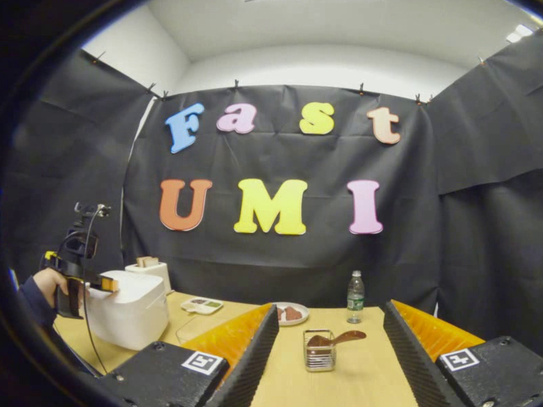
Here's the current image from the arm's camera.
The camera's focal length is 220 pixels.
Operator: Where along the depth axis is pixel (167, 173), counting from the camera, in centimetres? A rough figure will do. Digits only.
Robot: 117
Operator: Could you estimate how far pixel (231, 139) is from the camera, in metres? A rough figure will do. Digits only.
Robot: 1.17
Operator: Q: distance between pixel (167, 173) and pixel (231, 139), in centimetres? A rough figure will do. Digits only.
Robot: 42
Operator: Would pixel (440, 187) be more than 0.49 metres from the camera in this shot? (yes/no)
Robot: yes
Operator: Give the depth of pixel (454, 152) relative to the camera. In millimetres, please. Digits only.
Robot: 791
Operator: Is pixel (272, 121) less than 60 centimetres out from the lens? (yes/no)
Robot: no
